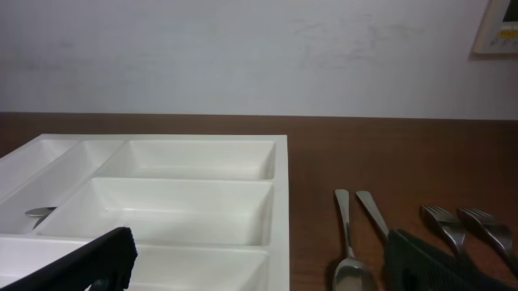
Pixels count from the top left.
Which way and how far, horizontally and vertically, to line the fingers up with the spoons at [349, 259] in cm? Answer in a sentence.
Pointing the fingers straight at the spoons at [349, 259] calls for a shift of 9.5 cm to the right and 14.8 cm down.
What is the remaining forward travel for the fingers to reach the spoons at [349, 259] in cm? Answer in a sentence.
To be level with the spoons at [349, 259], the gripper must still advance 12.5 cm.
